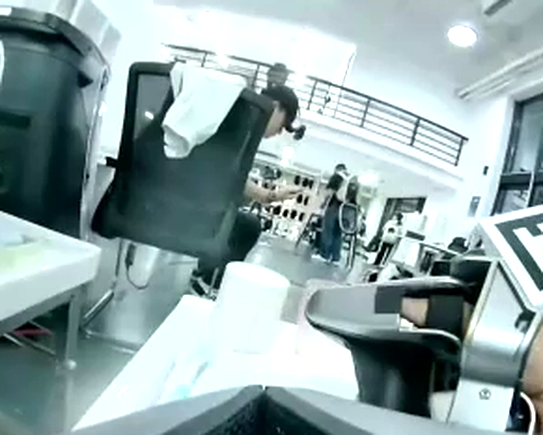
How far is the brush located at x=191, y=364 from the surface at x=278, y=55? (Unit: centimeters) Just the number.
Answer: 675.2
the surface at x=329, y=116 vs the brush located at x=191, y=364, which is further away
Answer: surface at x=329, y=116
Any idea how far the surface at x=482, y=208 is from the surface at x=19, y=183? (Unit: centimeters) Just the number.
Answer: 624.8
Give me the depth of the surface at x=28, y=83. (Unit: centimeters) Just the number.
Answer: 62.8
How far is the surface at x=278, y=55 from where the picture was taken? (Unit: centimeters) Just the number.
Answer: 587.9
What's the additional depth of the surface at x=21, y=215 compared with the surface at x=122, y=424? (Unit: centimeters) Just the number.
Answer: 62.1
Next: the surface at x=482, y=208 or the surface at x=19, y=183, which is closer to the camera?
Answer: surface at x=19, y=183
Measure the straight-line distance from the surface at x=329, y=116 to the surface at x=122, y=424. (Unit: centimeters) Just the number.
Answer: 616.7
